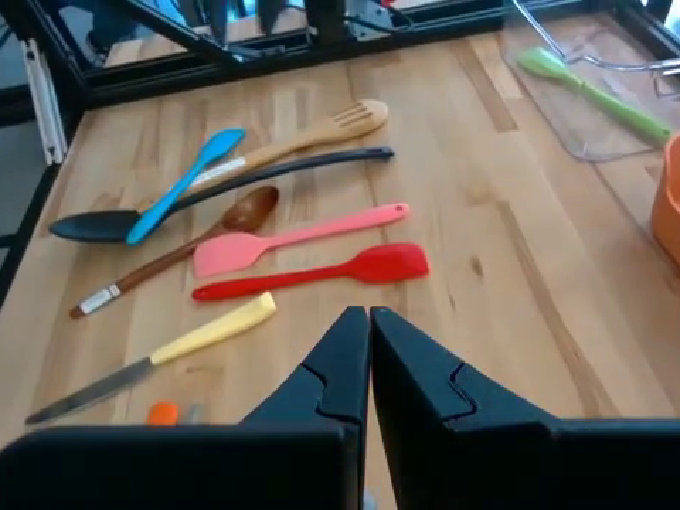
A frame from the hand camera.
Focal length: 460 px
Which edge of the pink spatula at column 292, row 237, left or right as the camera sees it, should a person grab to hold it at the end nearest the gripper?
Answer:
Right.
If the image were flipped so that up becomes down, which side of the wooden fork at column 305, row 135 would the cream-handled knife at column 157, row 353 be on, right or left?
Answer:
Left.
If a marble started at the blue spatula at column 187, row 179 and rolled straight toward the left edge of the photo, would it cross the photo's centre line?
Answer:
No.
To help a person at the camera spot the pink spatula at column 292, row 237, should I tell them it's left or right of the brown spoon at column 187, row 250?
Answer:
Right.
